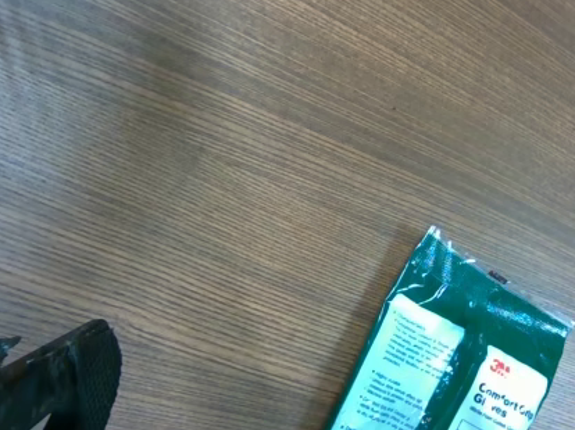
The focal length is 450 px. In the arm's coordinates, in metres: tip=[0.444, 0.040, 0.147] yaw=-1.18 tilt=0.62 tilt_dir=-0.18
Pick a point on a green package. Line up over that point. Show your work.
Green package: pixel (459, 359)
Where the gripper would land: (243, 263)
Error right in the picture ≈ 0.130 m
Error up in the picture ≈ -0.061 m
Picture right, in the arm's axes = (cos(yaw), sin(yaw)) = (cos(-1.18), sin(-1.18)) = (0.381, -0.925)
Picture up, in the arm's axes = (-sin(yaw), cos(yaw)) = (0.925, 0.381)
Move = error right × picture right + error up × picture up = 0.130 × (0.381, -0.925) + (-0.061) × (0.925, 0.381) = (-0.007, -0.143) m
New position = tip + move = (0.444, 0.040) + (-0.007, -0.143) = (0.437, -0.103) m
Length of the move = √((-0.007)² + (-0.143)²) = 0.143 m
Lined up to begin with (within 0.02 m)? 0.143 ≥ 0.02, so no
